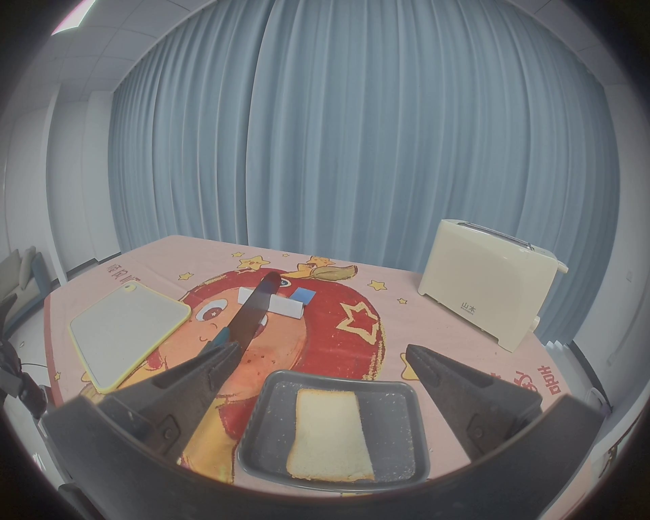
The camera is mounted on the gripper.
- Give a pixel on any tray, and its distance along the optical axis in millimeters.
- (400, 406), 137mm
